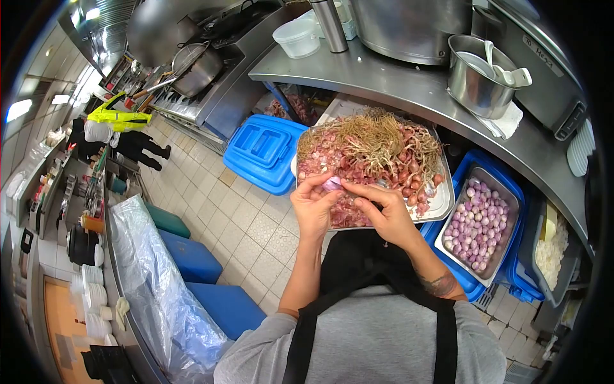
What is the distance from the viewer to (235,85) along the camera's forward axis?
854 mm

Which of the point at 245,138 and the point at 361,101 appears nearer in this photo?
the point at 361,101

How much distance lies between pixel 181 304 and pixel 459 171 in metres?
1.261

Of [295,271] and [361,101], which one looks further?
[361,101]

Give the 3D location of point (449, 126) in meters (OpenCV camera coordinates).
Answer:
(0.388, -0.189, 0.373)

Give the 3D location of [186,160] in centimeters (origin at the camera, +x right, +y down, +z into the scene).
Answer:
(-144.9, -50.3, 219.4)

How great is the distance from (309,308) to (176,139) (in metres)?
3.210

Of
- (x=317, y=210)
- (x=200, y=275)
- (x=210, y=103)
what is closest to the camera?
(x=317, y=210)

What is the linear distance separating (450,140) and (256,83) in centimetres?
98.7

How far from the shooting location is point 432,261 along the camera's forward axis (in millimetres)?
276

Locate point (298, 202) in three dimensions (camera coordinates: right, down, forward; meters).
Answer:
(-0.001, 0.004, 0.329)

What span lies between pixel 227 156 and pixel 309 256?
767mm

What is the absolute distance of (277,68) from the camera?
1.875ft

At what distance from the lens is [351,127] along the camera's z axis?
1.728 feet

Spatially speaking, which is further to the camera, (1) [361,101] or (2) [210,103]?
(2) [210,103]

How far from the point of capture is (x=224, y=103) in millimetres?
871

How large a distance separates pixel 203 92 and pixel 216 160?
1.087 meters

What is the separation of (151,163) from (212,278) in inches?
96.78

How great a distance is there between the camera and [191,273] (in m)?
1.118

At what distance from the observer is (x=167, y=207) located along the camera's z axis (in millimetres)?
2032

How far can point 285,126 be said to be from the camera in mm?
825

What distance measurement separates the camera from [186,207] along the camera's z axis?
1865mm

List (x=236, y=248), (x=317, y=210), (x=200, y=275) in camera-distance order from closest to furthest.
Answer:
(x=317, y=210) < (x=200, y=275) < (x=236, y=248)
